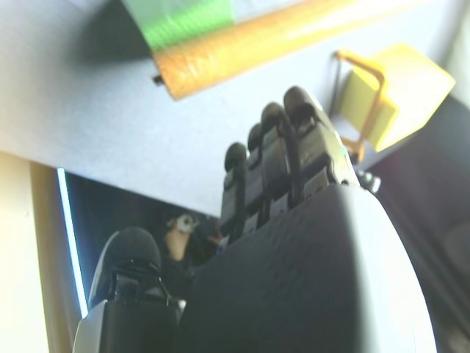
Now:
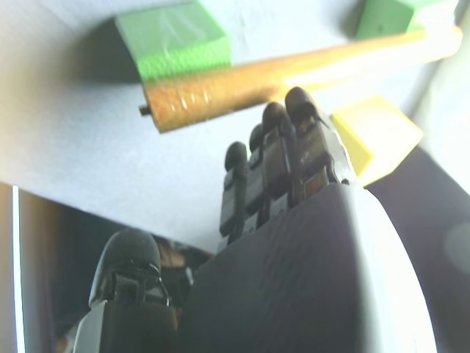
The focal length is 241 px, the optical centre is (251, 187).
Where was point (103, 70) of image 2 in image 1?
[114, 47]
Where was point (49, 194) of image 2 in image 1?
[85, 173]
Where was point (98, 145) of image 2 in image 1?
[120, 122]
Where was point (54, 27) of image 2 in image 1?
[64, 9]
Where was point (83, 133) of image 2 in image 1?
[106, 112]
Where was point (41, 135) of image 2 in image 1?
[69, 118]
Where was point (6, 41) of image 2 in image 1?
[25, 29]
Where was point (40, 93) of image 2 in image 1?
[62, 77]
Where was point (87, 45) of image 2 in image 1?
[96, 24]
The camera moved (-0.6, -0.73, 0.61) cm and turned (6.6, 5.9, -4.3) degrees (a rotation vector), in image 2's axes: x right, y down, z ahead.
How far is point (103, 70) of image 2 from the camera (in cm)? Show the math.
Same point in image 1: (114, 47)
Lens distortion: small
Corrected for the turn = (114, 47) rotated by (-6.6, -5.9, 4.3) degrees = (99, 64)
Shift in y = 64 − 70 = -6 px, too small to triangulate
Depth ≈ 15.9 cm
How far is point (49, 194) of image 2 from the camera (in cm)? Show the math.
Same point in image 1: (85, 173)
Lens distortion: small
Corrected for the turn = (85, 173) rotated by (-6.6, -5.9, 4.3) degrees = (47, 186)
Shift in y = 186 − 194 = -8 px, too small to triangulate
Depth ≈ 22.2 cm
